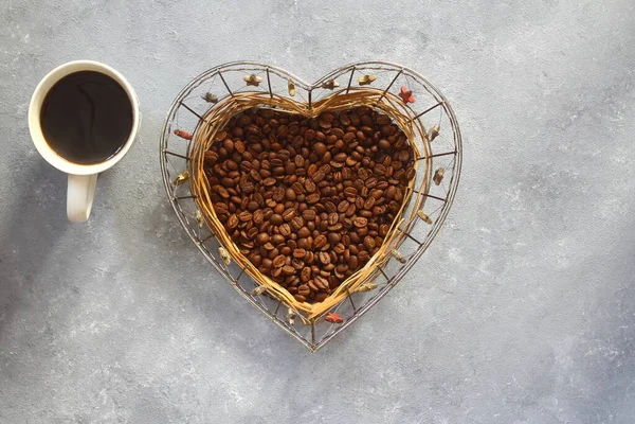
Find the distance between pixel (112, 110) and the camera. [m] A rough figure will do. Number only.
Answer:
0.79
Let me know the depth of the pile of coffee beans at (308, 192). [m] A rough figure will do. Number only.
Answer:
0.84
Compute the depth of the white coffee cup at (77, 171) in camera coordinates. [m] A rough figure will do. Number only.
Answer:
0.77
Looking at this photo, what's the depth of the metal wire frame at (310, 89) (m)? A rough figure will do. Number only.
Answer:
0.80
